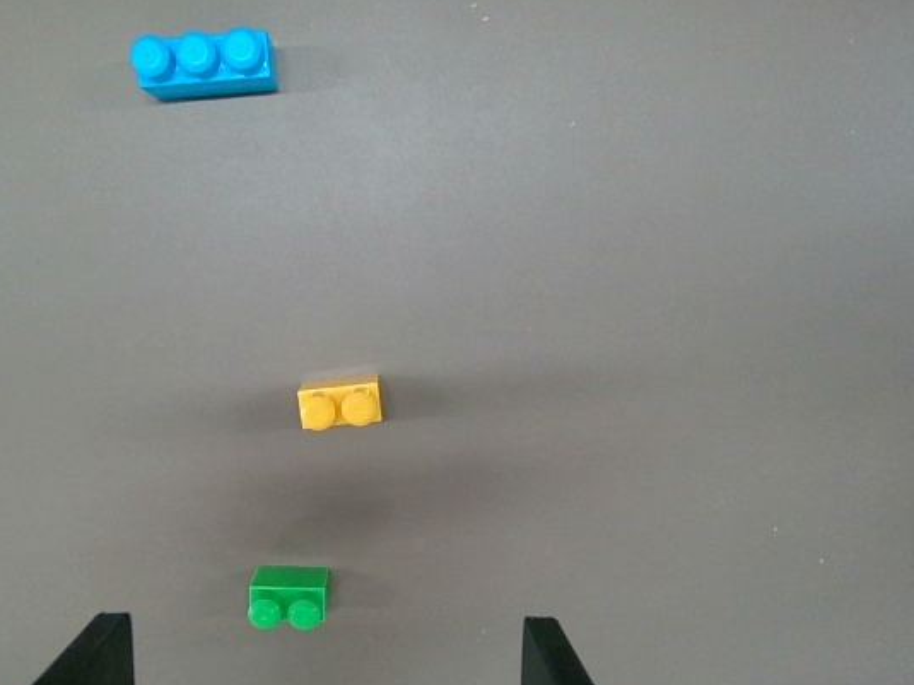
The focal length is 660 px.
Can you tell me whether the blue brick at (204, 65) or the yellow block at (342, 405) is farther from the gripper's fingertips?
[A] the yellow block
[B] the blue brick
B
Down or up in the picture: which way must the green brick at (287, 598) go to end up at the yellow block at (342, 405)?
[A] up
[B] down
A
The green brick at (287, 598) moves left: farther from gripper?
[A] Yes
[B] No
A
